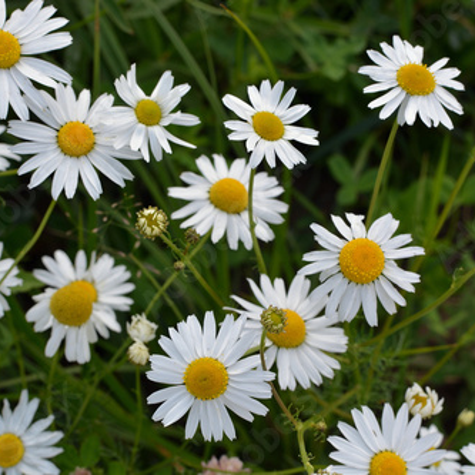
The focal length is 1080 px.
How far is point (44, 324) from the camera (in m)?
0.343
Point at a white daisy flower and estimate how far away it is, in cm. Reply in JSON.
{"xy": [70, 143], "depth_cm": 31.1}
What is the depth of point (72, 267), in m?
0.351
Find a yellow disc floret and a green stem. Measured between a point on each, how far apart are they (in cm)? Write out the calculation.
Yellow disc floret: pixel (73, 303), depth ≈ 33.8 cm
Green stem: pixel (381, 170), depth ≈ 31.2 cm
Gap in the image plane ≈ 10.1 cm
Depth gap = 33.8 - 31.2 = 2.6 cm
Straight-line distance = √(gap in the image plane² + depth gap²) = √(10.1² + 2.6²) = 10.4 cm
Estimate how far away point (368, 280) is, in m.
0.302
